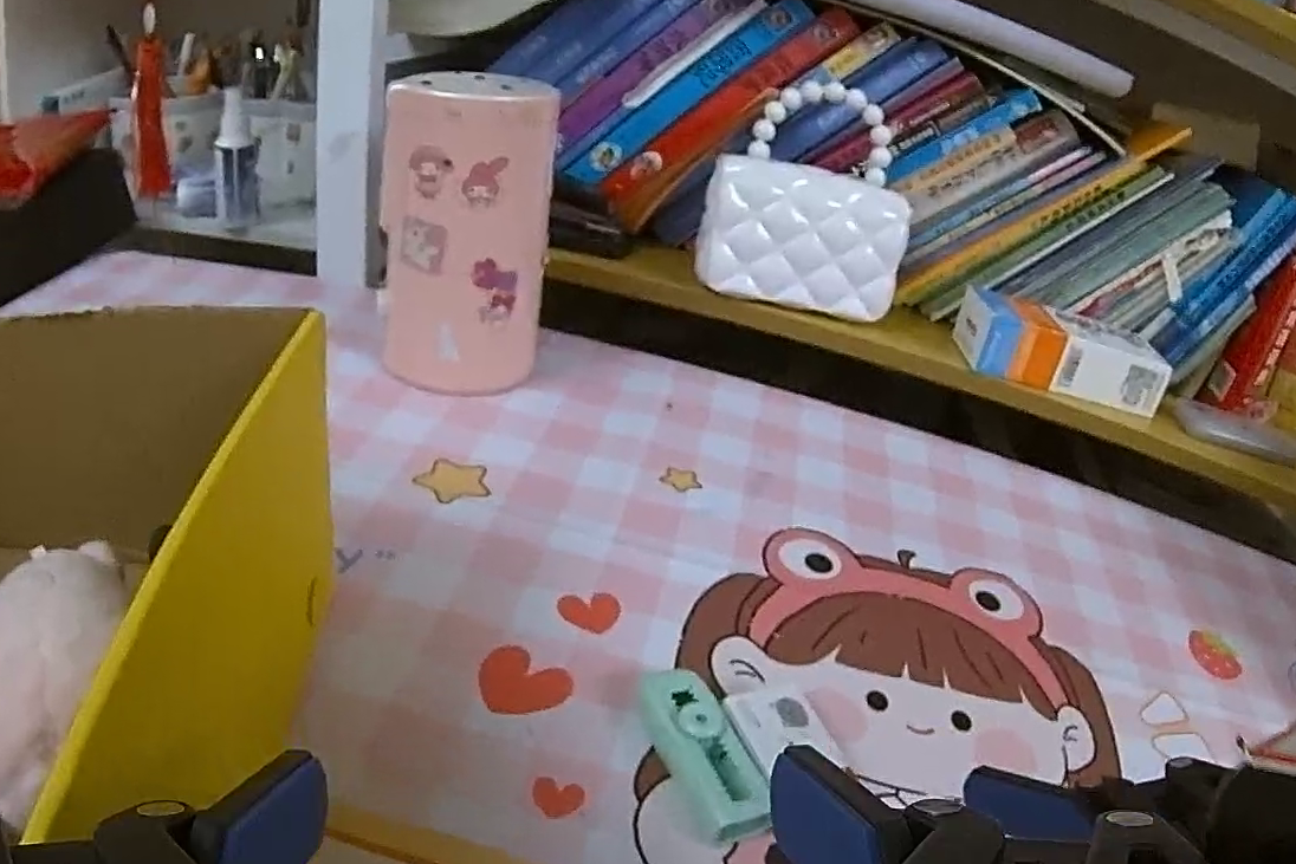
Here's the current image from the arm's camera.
<question>Measure the width of the green gadget at (697, 752) from the image.</question>
<answer>around 1.0 inches</answer>
<question>In this picture, how far from the camera is the pink plush at (17, 669)?</question>
<answer>around 7.7 inches</answer>
<question>what is distance of the yellow cardboard box at (218, 563) to the camera</question>
<answer>around 7.8 inches</answer>
<question>Where along the depth axis is the green gadget at (697, 752), counting from the camera?</question>
<answer>around 10.9 inches</answer>
